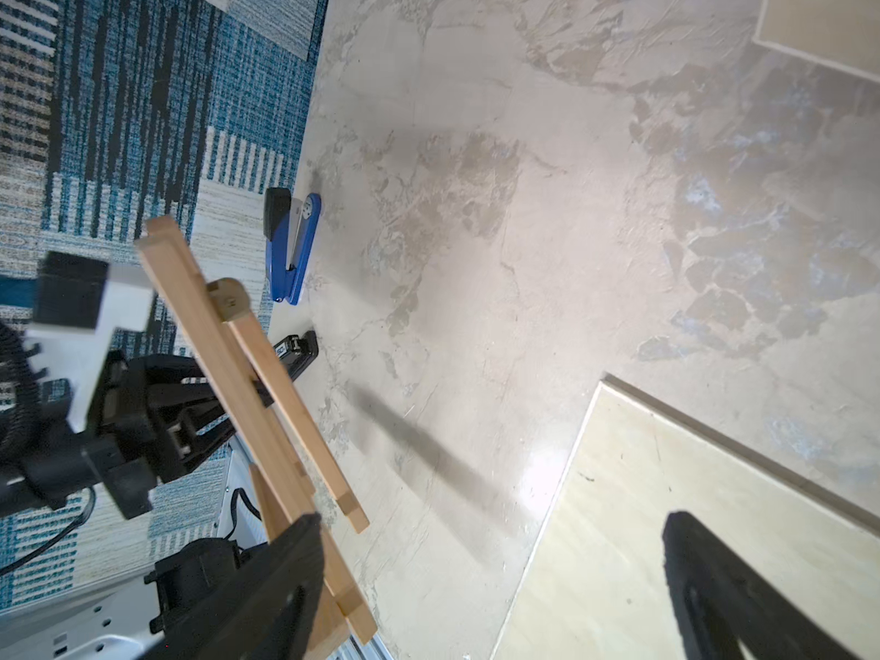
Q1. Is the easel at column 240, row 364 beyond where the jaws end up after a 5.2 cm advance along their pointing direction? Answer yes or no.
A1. yes

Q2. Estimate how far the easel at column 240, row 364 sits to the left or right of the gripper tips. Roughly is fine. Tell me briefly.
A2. 14 cm left, more or less.

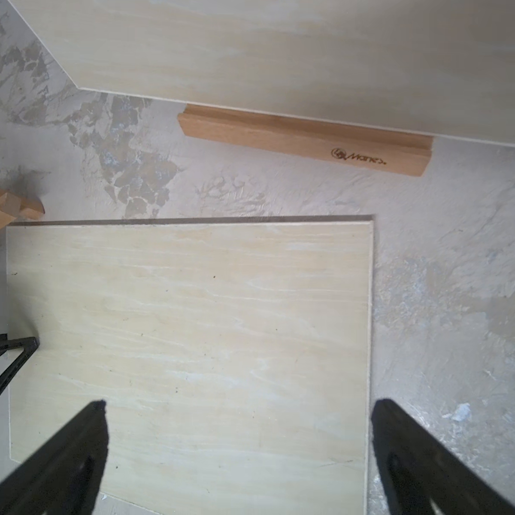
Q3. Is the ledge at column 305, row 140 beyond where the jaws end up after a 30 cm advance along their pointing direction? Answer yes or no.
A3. no

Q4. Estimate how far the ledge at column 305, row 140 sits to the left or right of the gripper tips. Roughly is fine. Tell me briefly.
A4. 5 cm right, more or less.

